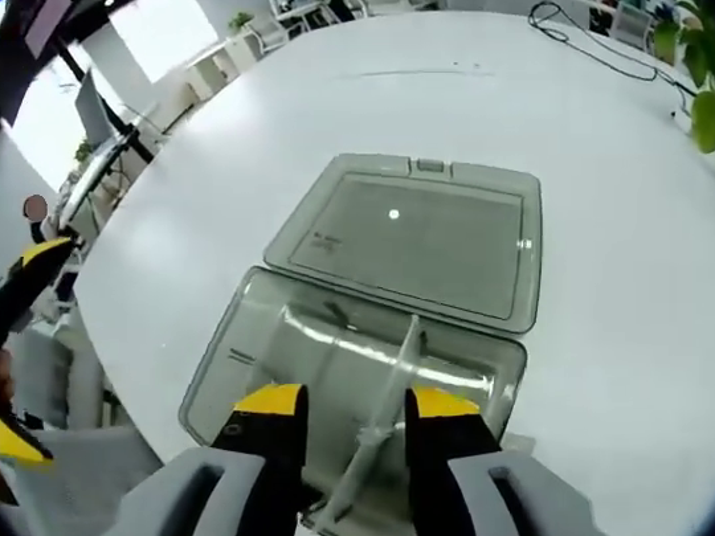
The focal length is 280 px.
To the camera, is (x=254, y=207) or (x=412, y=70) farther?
(x=412, y=70)

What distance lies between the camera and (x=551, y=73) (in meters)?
0.268

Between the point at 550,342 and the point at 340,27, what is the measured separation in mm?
1055

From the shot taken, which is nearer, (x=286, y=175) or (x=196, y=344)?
(x=196, y=344)

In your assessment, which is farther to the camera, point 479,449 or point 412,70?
point 412,70

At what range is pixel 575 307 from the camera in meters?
0.137

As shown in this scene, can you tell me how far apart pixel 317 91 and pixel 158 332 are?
41.1 cm

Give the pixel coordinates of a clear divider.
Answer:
[401,363]

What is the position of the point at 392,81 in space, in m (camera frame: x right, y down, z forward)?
(0.051, -0.269, 0.338)

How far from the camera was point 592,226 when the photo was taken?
6.12 inches

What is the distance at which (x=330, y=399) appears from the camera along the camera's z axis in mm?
157

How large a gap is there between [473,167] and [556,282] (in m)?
0.097

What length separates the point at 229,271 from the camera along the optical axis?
0.237 m

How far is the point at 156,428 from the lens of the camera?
0.176 meters

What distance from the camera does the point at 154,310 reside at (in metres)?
0.249

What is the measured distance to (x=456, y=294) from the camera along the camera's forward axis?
5.43 inches

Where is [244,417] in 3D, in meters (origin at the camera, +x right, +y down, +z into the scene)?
(-0.033, 0.045, 0.070)

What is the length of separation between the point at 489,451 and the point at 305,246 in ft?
0.521
